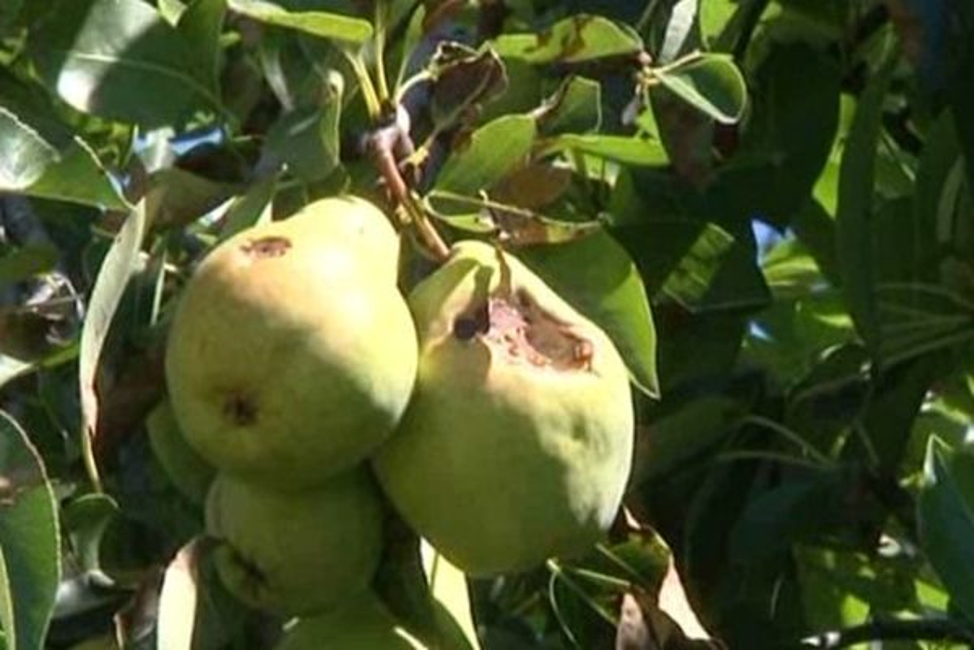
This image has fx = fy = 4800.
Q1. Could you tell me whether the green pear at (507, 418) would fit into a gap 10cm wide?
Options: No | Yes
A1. Yes

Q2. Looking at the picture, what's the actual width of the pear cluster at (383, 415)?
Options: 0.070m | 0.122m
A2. 0.122m

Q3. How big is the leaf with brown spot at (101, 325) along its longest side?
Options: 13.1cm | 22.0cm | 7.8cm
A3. 7.8cm

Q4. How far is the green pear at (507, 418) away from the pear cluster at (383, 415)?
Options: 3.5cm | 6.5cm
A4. 3.5cm

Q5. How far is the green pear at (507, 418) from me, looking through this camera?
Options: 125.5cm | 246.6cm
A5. 125.5cm

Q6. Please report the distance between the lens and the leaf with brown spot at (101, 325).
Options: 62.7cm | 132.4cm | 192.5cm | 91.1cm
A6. 132.4cm

